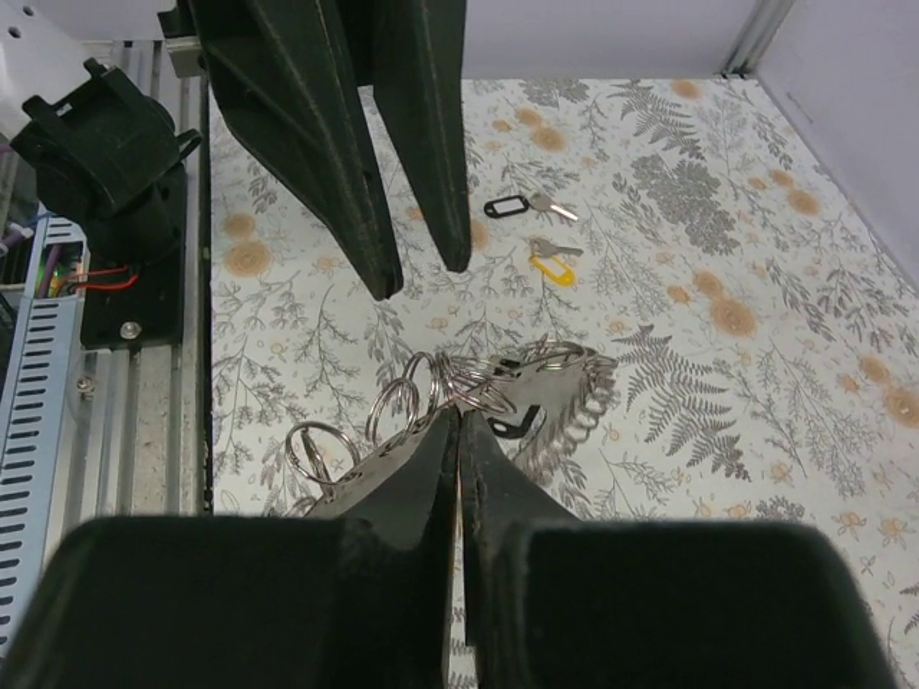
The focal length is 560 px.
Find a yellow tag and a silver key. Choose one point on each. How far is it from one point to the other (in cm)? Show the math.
Yellow tag: at (563, 276), depth ~ 52.8 cm
Silver key: at (540, 201), depth ~ 57.6 cm
Gap in the image plane ~ 8.4 cm
Depth gap = 57.6 - 52.8 = 4.8 cm
Distance = sqrt(gap in the image plane**2 + depth gap**2) = sqrt(8.4**2 + 4.8**2) = 9.7 cm
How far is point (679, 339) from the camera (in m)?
0.510
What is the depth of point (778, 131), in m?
0.706
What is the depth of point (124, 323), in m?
0.428
